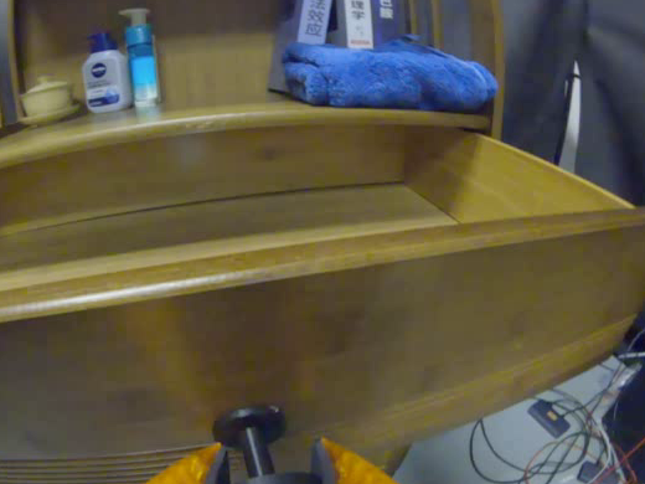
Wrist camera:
What distance separates the countertop at x=166, y=130 from the camera? Use a full sentence.
The countertop at x=166, y=130 lies at roughly 26.5 centimetres from the camera.
Find the real distance, not the image one, between the countertop at x=166, y=130 and the drawer knob at x=251, y=428. Use a full sentence.
The vector from the countertop at x=166, y=130 to the drawer knob at x=251, y=428 has a length of 23.4 centimetres.
Tell me whether point x=21, y=242 is closer to the camera than the drawer knob at x=251, y=428.
Nope.
